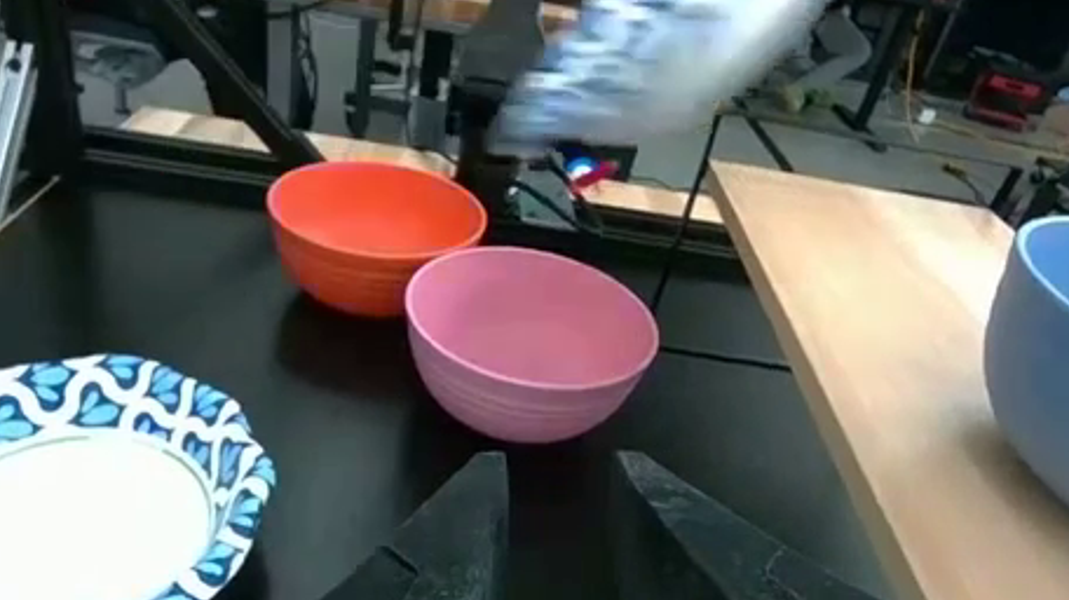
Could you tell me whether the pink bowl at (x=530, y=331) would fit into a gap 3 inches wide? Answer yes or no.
no
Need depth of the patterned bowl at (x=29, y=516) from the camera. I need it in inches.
about 13.8 inches
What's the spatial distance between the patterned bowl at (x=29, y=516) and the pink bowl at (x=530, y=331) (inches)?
about 12.0 inches
